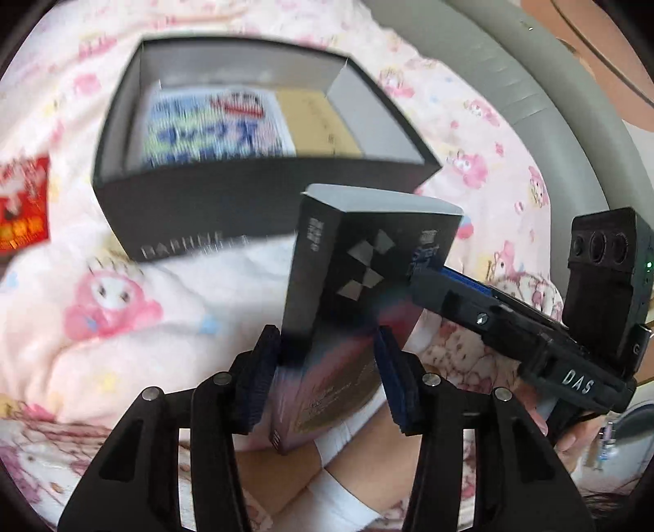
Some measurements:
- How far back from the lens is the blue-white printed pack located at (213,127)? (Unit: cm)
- 20.0 centimeters.
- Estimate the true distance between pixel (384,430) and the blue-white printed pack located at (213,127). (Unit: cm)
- 33.1 centimeters.
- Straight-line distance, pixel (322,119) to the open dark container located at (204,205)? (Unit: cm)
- 24.3 centimeters.
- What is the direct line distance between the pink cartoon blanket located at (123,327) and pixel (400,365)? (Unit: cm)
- 18.7 centimeters.
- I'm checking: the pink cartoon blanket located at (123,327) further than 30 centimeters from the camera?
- No.
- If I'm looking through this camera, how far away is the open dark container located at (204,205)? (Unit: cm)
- 14.3 centimeters.
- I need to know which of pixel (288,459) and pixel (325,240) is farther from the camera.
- Pixel (288,459).
